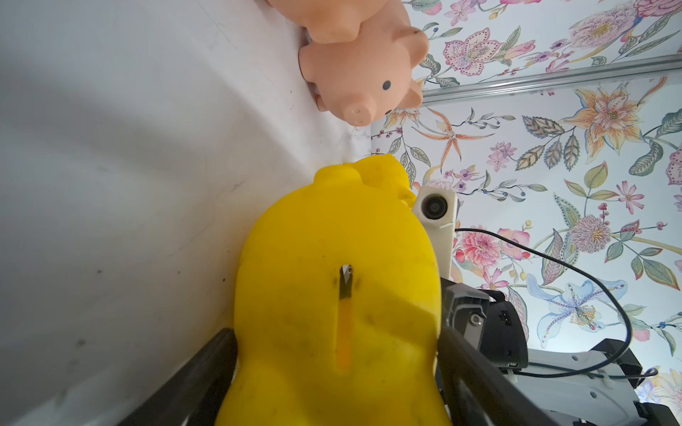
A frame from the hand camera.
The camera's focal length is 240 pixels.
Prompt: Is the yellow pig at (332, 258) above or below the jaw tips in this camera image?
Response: above

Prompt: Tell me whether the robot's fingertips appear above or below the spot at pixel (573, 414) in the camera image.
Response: above

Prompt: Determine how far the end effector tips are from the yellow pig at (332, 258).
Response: 1.4 in

